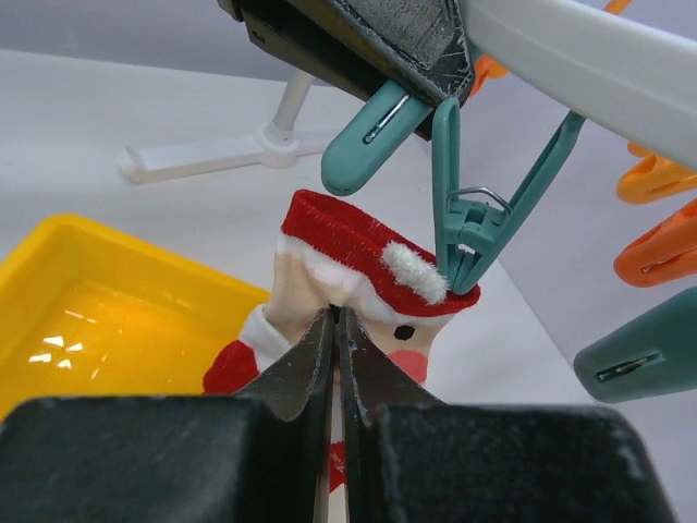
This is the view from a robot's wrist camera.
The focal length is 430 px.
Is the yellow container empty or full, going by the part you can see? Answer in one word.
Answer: Empty
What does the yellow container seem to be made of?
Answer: Shiny plastic
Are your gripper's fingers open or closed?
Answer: Closed, or very nearly so
If you measured from the camera, how much farther would the teal clip at column 457, row 218 be than the surface at column 290, row 405? Use millimeters.
Answer: Roughly 50 mm.
